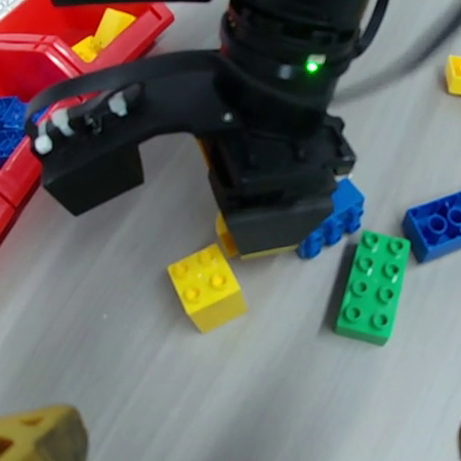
<question>From the camera's view, is it untrue that the blue brick at x=438, y=227 is not to the left of the green brick at x=367, y=313?
Options: yes | no</question>
<answer>no</answer>
<question>In a horizontally flipped copy of this image, which side of the green brick at x=367, y=313 would the yellow lego at x=205, y=284 be on, left or right?
Options: left | right</question>
<answer>right</answer>
<question>Printed on a clear overhead transparency and flipped over, which side of the blue brick at x=438, y=227 would the yellow lego at x=205, y=284 show up on, left or right?
Options: left | right</question>
<answer>right</answer>
